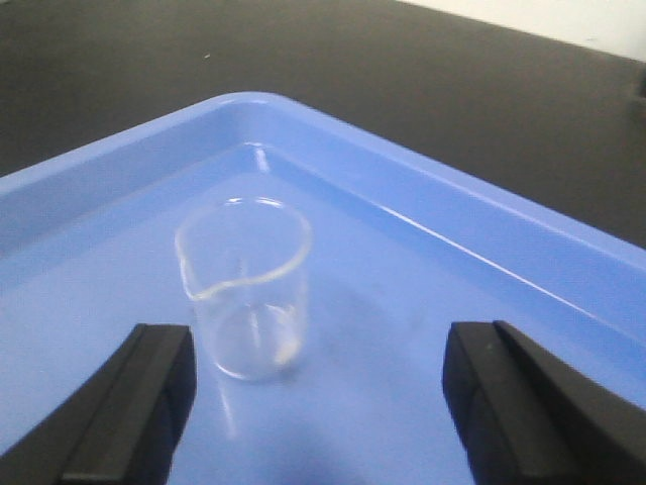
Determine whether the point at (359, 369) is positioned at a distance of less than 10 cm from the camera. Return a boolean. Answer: false
